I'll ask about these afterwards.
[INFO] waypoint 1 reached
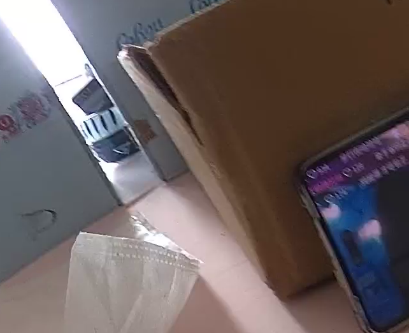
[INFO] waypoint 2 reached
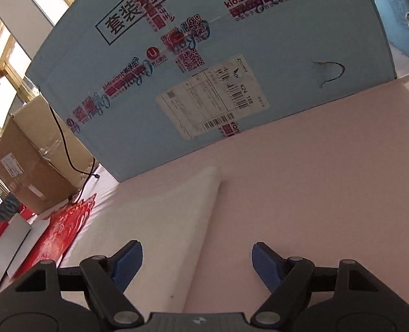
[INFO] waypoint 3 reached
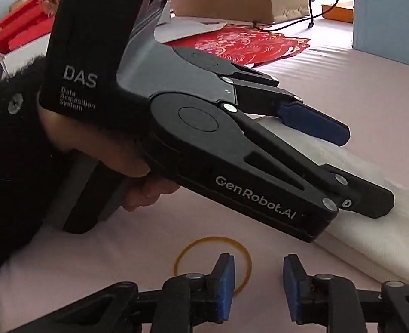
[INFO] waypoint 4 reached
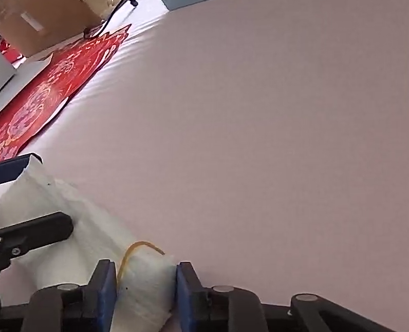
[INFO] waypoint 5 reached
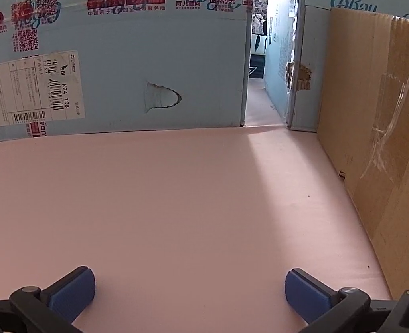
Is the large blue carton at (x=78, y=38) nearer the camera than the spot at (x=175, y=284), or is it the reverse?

The spot at (x=175, y=284) is closer.

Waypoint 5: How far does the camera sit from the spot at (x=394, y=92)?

Looks like 14.9 centimetres.

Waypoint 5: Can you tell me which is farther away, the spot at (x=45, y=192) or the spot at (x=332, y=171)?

The spot at (x=332, y=171) lies farther out.

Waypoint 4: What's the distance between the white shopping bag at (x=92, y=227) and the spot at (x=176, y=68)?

It comes to 19.1 centimetres.

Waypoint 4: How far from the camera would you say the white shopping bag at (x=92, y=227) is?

20.6 centimetres.

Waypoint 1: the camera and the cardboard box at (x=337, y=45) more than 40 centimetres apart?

Nope

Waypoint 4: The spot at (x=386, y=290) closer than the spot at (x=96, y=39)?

Yep

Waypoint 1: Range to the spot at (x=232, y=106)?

Close to 18.2 centimetres.

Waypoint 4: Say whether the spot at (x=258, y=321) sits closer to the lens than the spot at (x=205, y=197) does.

Yep

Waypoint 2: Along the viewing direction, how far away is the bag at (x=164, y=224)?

Roughly 22.0 centimetres.

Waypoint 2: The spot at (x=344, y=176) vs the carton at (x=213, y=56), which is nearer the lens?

It's the spot at (x=344, y=176).

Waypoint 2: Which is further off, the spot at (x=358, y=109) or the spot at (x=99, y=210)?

Looks like the spot at (x=99, y=210).

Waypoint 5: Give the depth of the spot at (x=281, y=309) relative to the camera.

13.9 centimetres.

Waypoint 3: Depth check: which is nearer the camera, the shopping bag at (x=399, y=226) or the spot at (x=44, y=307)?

The shopping bag at (x=399, y=226) is closest.

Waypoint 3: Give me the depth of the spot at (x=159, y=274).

Roughly 19.0 centimetres.

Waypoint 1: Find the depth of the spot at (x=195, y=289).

About 27.8 centimetres.

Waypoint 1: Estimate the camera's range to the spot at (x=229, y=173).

Close to 19.6 centimetres.

